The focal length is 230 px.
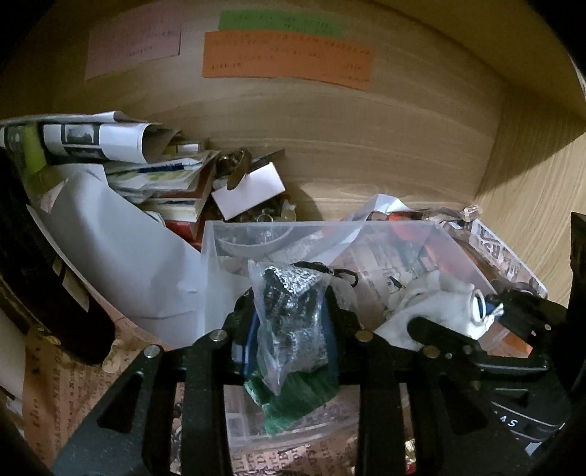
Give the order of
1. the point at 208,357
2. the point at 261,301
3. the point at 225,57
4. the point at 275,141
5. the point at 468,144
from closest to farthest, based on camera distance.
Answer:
the point at 208,357 < the point at 261,301 < the point at 225,57 < the point at 275,141 < the point at 468,144

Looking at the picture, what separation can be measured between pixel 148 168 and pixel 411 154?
349 mm

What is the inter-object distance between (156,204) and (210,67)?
169 millimetres

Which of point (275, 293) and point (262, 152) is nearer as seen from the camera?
point (275, 293)

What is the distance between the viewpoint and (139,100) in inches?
7.50

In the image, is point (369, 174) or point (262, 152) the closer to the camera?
point (262, 152)

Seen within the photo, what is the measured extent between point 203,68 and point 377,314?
1.097 ft

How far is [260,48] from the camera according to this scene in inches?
7.33

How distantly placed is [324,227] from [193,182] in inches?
4.82

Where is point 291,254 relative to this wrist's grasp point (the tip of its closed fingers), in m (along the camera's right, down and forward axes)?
(-0.001, -0.016, 0.111)

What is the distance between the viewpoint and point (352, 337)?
75 millimetres

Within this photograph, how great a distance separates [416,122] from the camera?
26.6 centimetres

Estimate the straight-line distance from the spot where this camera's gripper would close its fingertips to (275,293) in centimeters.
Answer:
2.5

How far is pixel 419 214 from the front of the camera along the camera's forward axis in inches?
15.07

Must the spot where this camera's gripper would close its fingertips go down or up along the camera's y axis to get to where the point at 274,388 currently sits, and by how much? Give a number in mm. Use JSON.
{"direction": "down", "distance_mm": 50}

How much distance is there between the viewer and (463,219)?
1.229ft

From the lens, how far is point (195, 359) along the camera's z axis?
0.064m

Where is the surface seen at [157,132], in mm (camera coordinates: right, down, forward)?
(-150, -115, 196)

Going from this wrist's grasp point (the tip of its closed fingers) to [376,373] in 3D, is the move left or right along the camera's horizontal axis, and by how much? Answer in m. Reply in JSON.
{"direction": "right", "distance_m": 0.026}

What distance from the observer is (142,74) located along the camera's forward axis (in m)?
0.170

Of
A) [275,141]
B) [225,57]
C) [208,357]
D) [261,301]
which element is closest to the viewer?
[208,357]

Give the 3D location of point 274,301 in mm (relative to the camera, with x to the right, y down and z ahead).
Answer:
(-9, 32, 108)

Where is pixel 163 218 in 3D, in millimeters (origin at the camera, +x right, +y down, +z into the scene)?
(-119, -17, 182)

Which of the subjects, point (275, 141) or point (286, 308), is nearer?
point (286, 308)

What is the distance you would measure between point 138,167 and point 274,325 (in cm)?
16.9

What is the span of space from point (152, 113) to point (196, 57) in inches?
3.46

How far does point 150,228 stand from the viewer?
0.543ft
